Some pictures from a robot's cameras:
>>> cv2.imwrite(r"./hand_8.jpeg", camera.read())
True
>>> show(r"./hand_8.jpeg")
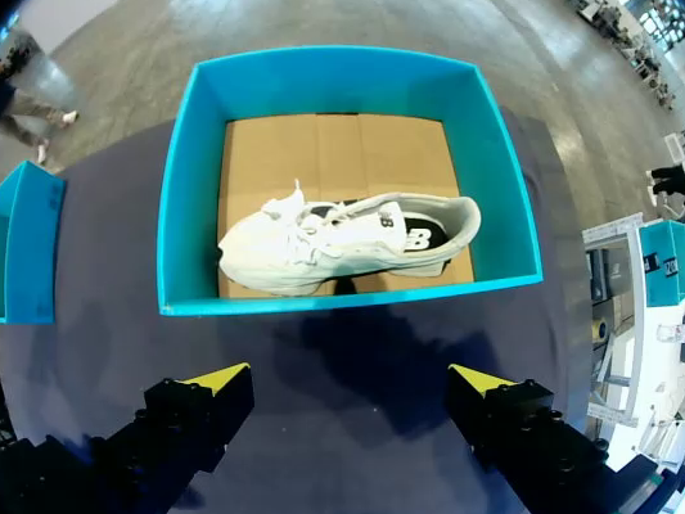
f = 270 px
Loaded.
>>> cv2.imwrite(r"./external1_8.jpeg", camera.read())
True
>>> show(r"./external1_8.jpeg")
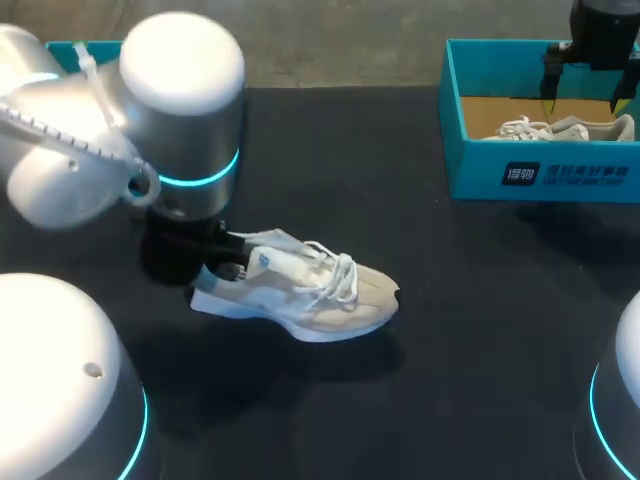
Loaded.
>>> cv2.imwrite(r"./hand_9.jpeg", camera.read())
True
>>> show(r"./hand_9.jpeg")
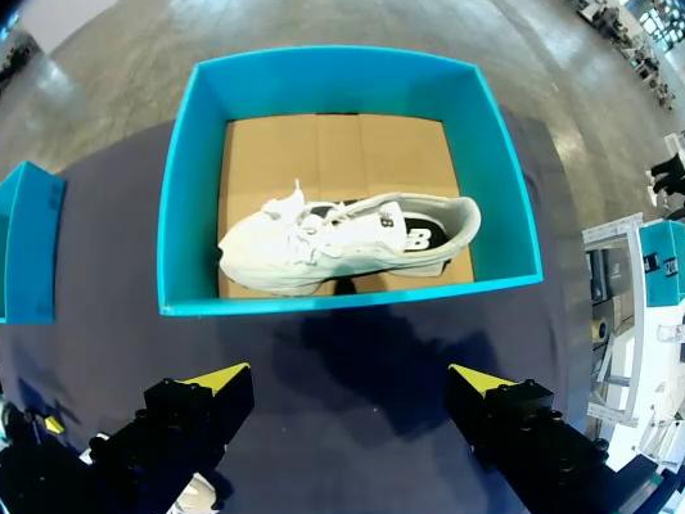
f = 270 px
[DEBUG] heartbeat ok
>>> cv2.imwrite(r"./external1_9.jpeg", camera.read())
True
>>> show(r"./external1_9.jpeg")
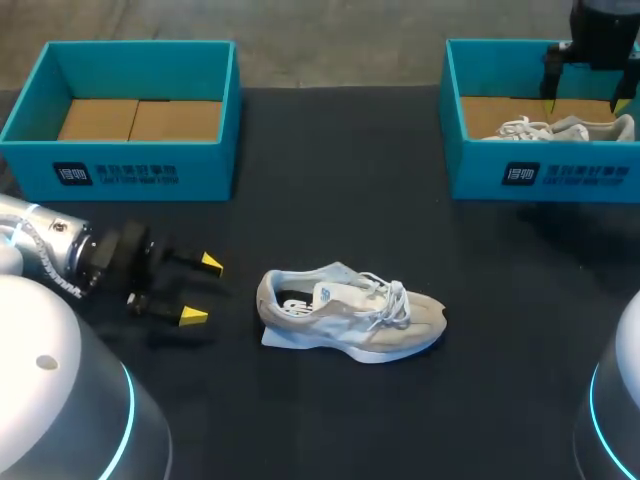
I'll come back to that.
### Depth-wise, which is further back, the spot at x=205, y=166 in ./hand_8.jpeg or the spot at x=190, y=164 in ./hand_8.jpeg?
the spot at x=205, y=166 in ./hand_8.jpeg

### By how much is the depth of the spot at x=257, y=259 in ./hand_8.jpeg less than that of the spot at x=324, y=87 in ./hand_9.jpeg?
50 millimetres

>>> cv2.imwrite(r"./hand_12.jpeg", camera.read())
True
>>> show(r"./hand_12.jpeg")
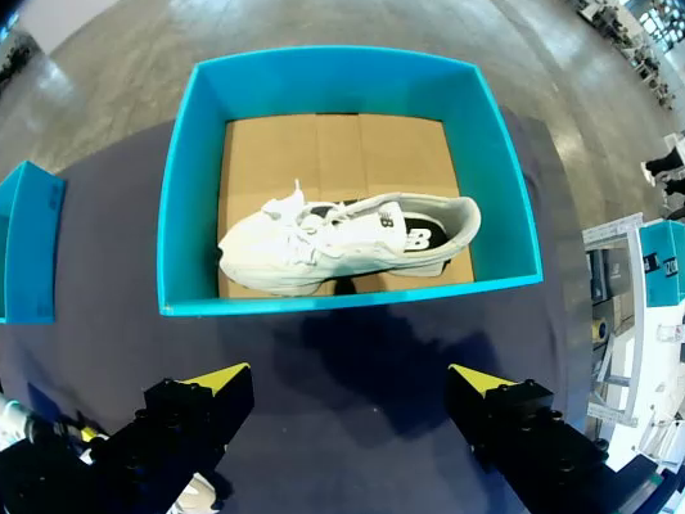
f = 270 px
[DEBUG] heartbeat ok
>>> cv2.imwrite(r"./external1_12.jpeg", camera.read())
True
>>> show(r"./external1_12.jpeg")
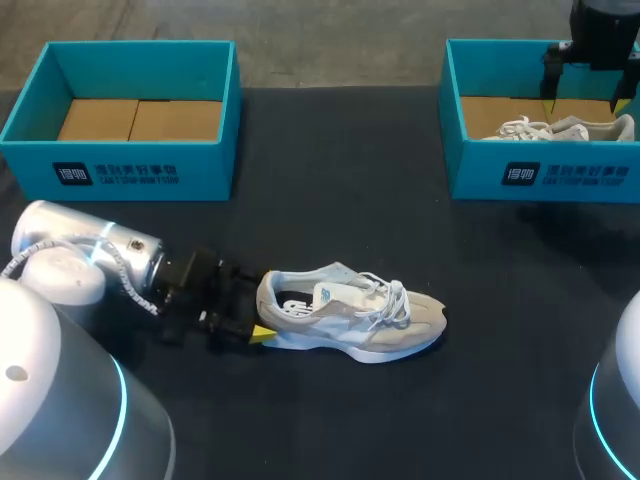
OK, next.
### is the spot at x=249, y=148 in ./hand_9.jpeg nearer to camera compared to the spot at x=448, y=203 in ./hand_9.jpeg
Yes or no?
no

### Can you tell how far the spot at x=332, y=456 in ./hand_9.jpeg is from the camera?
304 millimetres

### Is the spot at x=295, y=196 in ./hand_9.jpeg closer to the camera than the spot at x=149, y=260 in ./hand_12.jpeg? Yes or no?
yes

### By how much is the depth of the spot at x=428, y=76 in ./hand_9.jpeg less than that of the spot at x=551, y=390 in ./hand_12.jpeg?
46 millimetres

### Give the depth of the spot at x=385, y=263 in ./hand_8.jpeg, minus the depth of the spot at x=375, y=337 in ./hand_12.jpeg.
-90 millimetres

